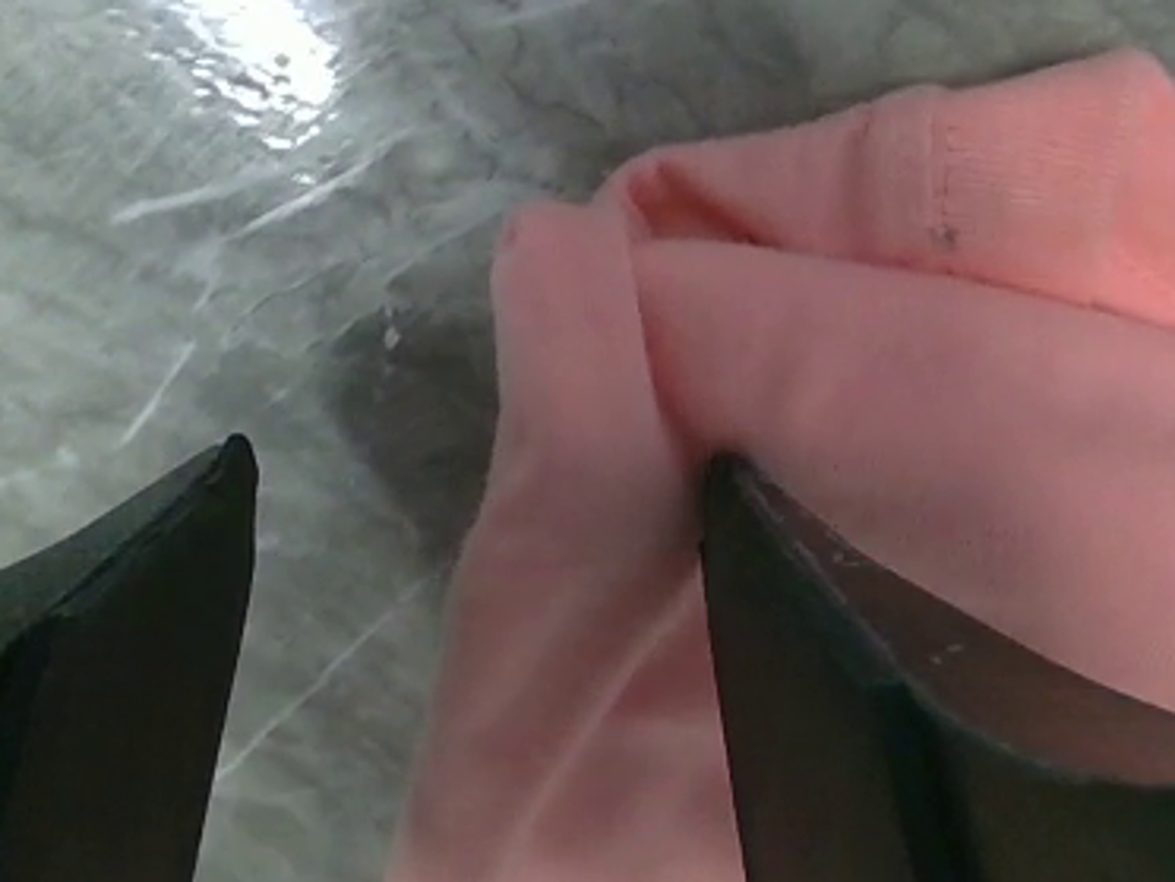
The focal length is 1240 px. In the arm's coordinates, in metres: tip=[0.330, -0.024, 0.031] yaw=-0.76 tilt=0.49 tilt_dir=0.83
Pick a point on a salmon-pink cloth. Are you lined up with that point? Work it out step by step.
Salmon-pink cloth: pixel (1132, 406)
Going straight down, the gripper lands at: (477, 480)
Offset right in the image ≈ 0.080 m
Offset up in the image ≈ 0.007 m
Image right, in the arm's axes = (cos(yaw), sin(yaw)) = (cos(-0.76), sin(-0.76)) = (0.725, -0.689)
Image up, in the arm's axes = (-sin(yaw), cos(yaw)) = (0.689, 0.725)
Move = offset right * image right + offset up * image up = 0.080 * (0.725, -0.689) + 0.007 * (0.689, 0.725) = (0.063, -0.050) m
New position = tip + move = (0.330, -0.024) + (0.063, -0.050) = (0.393, -0.074) m
Distance to move = sqrt(0.063^2 + (-0.050)^2) = 0.080 m
Lined up (within 0.02 m)? 0.080 >= 0.02, so no
